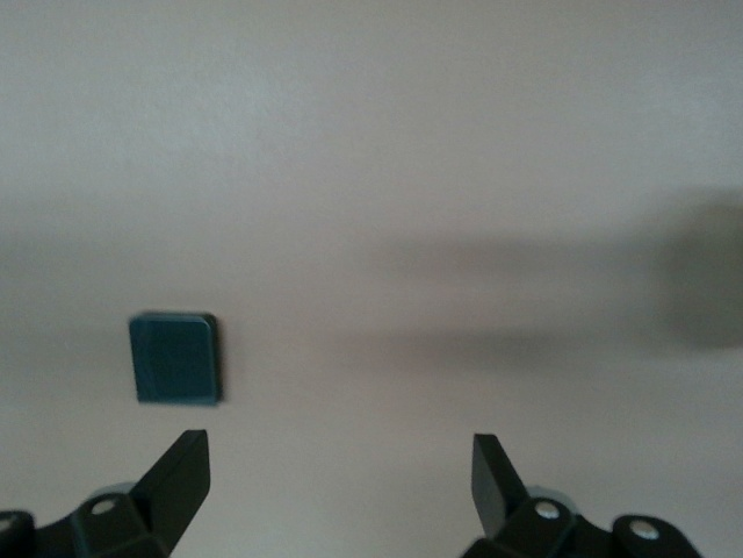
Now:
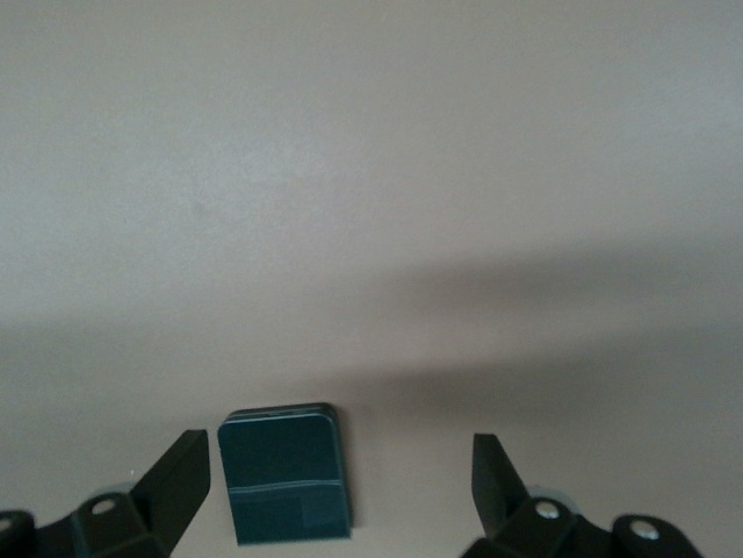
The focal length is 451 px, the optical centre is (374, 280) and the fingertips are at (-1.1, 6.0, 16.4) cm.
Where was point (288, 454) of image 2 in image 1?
[177, 345]
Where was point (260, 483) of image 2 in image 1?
[156, 363]
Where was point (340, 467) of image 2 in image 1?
[212, 360]
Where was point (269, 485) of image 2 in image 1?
[162, 365]
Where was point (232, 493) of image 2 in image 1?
[136, 366]
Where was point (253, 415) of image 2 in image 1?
[156, 317]
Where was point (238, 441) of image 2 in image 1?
[143, 332]
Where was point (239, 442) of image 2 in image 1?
[143, 333]
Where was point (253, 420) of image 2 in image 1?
[155, 320]
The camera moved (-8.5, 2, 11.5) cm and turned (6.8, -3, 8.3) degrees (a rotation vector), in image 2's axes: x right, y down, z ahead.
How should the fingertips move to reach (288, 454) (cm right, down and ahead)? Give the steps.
Match in image 1: (177, 345)
Lens distortion: small
Corrected for the turn = (177, 345) rotated by (-6.8, 3, -8.3) degrees = (215, 425)
Shift in x = 215 − 288 = -73 px
Pixels from centre = 215 − 374 = -159 px
Depth = (focal length × move right − pixels from centre × move ahead) ÷ shift = (451 × (-8.5) − (-159) × 11.5) ÷ (-73) = (-3833.5 − (-1828.5)) ÷ (-73) = -2005 ÷ (-73) = 27.5 cm
Right of the camera = (x − centre x) × depth ÷ focal length = (288 − 374) × 27.5 ÷ 451 = -5.2 cm
Down from the camera = (y − centre y) × depth ÷ focal length = (454 − 280) × 27.5 ÷ 451 = 10.6 cm
Offset = (right, down, depth) − fingertips = (-5.2, 10.6, 27.5) − (-1.1, 6.0, 16.4) = (-4.1, 4.6, 11.1) cm
Between the fingers? no
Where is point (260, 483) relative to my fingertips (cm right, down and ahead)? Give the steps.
Match in image 1: (156, 363)
Lens distortion: small
Corrected for the turn = (156, 363) rotated by (-6.8, 3, -8.3) degrees = (196, 447)
Shift in x = 196 − 260 = -64 px
Pixels from centre = 196 − 374 = -178 px
Depth = (focal length × move right − pixels from centre × move ahead) ÷ shift = (451 × (-8.5) − (-178) × 11.5) ÷ (-64) = (-3833.5 − (-2047)) ÷ (-64) = -1786.5 ÷ (-64) = 27.9 cm
Right of the camera = (x − centre x) × depth ÷ focal length = (260 − 374) × 27.9 ÷ 451 = -7.1 cm
Down from the camera = (y − centre y) × depth ÷ focal length = (483 − 280) × 27.9 ÷ 451 = 12.6 cm
Offset = (right, down, depth) − fingertips = (-7.1, 12.6, 27.9) − (-1.1, 6.0, 16.4) = (-6.0, 6.6, 11.5) cm
Between the fingers? no
